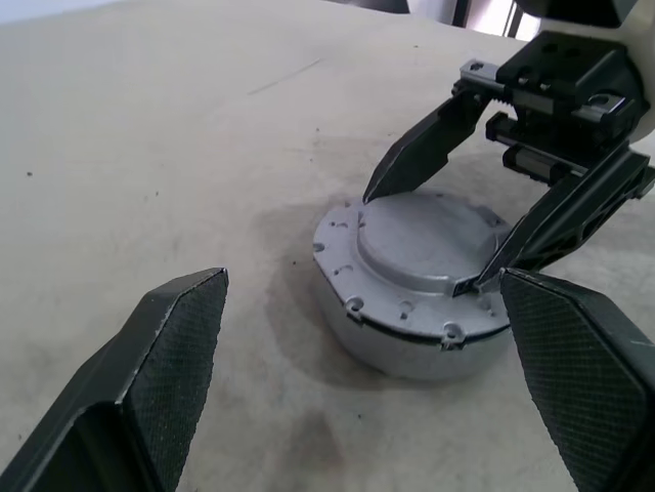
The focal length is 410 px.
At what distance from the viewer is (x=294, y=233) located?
8.59 inches

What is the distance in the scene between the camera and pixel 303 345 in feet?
0.549

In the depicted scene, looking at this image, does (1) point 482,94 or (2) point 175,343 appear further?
(1) point 482,94

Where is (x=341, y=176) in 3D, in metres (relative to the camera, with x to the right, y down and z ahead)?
(0.009, -0.046, 0.257)

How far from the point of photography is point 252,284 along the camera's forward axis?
0.622ft

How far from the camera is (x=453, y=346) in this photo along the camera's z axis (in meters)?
0.135

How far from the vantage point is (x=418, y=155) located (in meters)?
0.191

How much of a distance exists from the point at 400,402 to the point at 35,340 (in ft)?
0.488

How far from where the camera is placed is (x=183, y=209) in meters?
0.227

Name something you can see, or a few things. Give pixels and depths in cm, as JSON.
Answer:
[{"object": "closed motor housing", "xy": [415, 282], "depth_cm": 14.7}]

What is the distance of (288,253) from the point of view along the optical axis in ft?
0.676

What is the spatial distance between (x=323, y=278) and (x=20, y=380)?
0.397 ft

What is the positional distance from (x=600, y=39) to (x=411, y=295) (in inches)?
4.70

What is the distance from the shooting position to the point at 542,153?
0.533 ft

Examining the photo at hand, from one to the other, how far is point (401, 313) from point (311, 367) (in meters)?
0.045

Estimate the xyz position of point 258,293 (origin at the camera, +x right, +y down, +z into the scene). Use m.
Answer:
(-0.032, 0.021, 0.186)

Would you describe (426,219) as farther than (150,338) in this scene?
Yes
